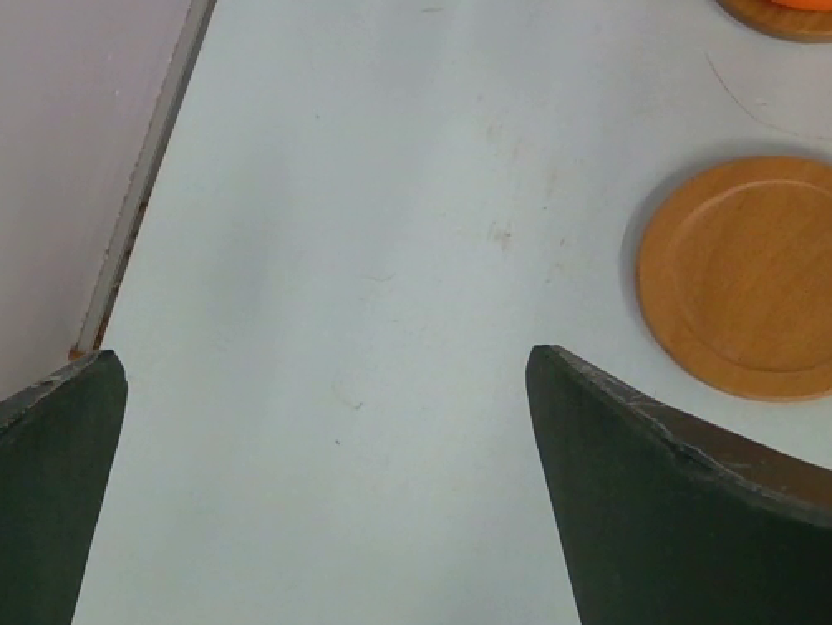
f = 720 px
Input: remaining end effector advance to the smooth tan coaster at pixel (779, 276)? A rough figure will do.
Output: Along the gripper's pointing direction, the smooth tan coaster at pixel (779, 276) lies ahead of the fingertips by 83 mm.
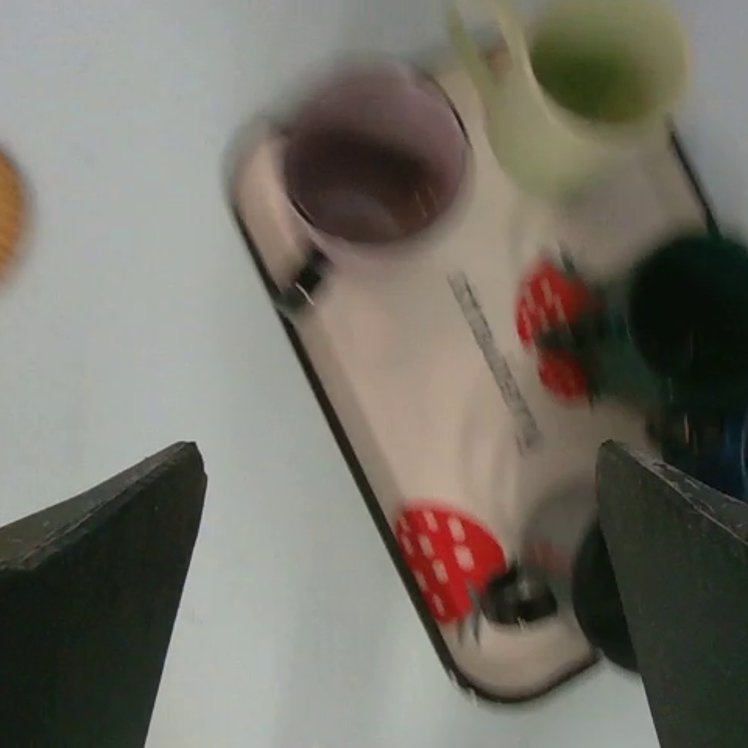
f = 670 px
Input: remaining end effector advance to the tray at pixel (437, 335)? A rough figure will do.
Output: Along the gripper's pointing direction, the tray at pixel (437, 335) lies ahead of the fingertips by 184 mm.
